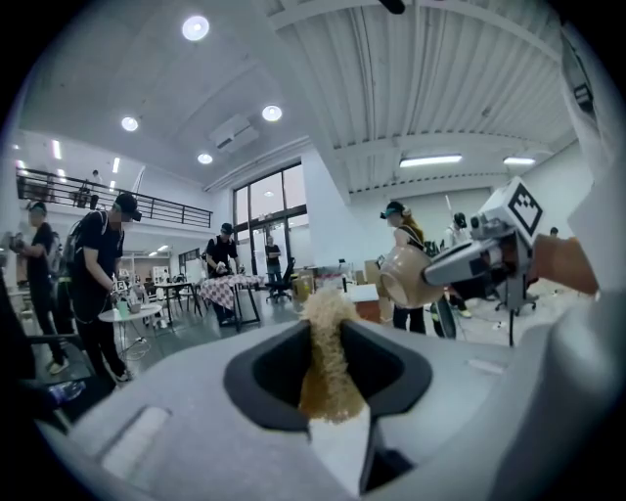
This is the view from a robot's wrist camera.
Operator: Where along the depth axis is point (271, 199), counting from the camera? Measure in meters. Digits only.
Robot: 5.10
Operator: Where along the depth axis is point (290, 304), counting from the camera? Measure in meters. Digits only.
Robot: 3.03
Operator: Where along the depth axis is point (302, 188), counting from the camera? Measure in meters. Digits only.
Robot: 4.78
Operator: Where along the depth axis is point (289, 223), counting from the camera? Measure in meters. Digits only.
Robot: 4.86
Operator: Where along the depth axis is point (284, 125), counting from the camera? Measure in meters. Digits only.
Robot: 3.80
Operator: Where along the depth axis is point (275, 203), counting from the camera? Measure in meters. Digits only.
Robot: 5.04
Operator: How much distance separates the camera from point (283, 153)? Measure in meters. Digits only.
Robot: 4.56
